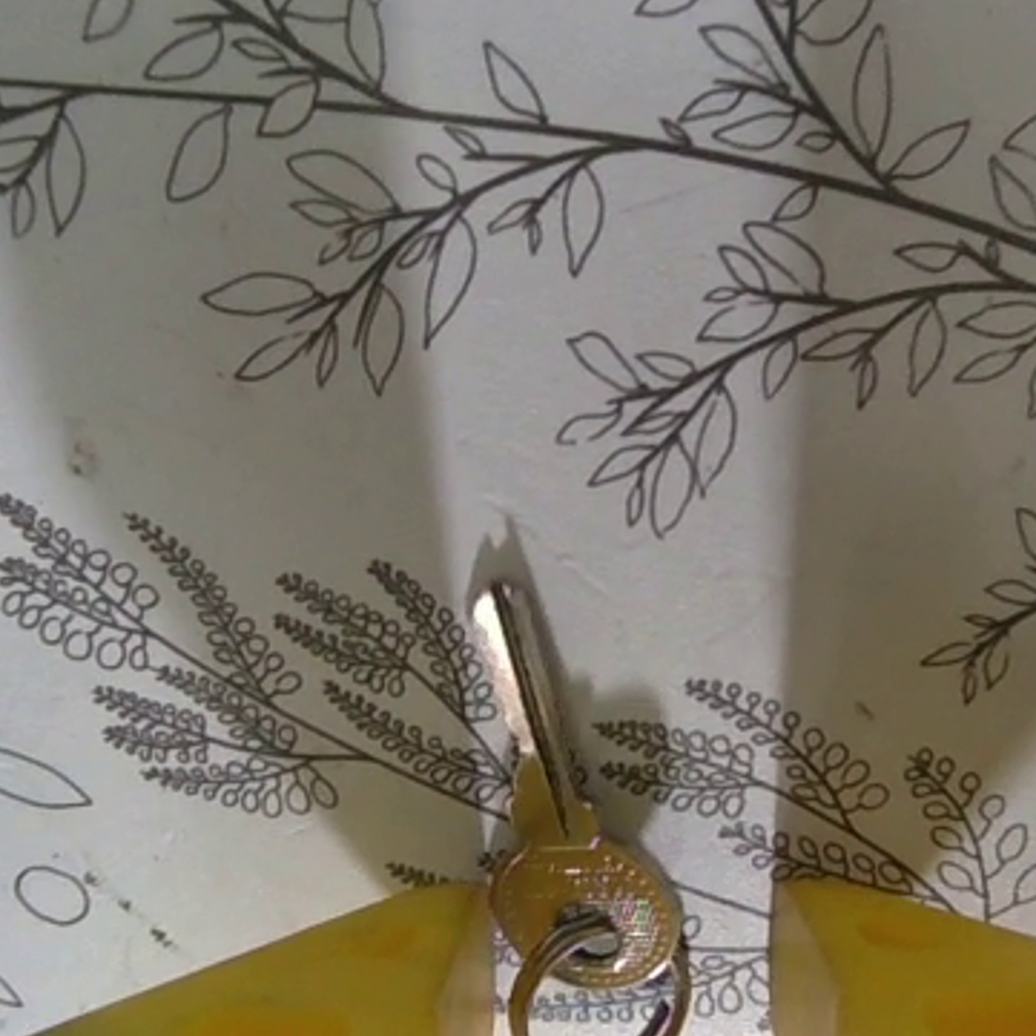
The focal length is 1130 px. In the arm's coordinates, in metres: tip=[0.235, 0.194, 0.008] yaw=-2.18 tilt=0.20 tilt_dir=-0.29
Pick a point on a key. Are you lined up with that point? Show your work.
Key: at (566, 873)
Going straight down, the gripper lands at: (636, 934)
Offset right in the image ≈ -0.005 m
Offset up in the image ≈ 0.007 m
Image right, in the arm's axes = (cos(yaw), sin(yaw)) = (cos(-2.18), sin(-2.18)) = (-0.572, -0.820)
Image up, in the arm's axes = (-sin(yaw), cos(yaw)) = (0.820, -0.572)
Move = offset right × image right + offset up × image up = -0.005 × (-0.572, -0.820) + 0.007 × (0.820, -0.572) = (0.009, 0.000) m
Target = tip + move = (0.235, 0.194) + (0.009, 0.000) = (0.244, 0.194) m
Distance to move = √(0.009² + 0.000²) = 0.009 m
Lined up (within 0.02 m)? 0.009 < 0.02, so yes
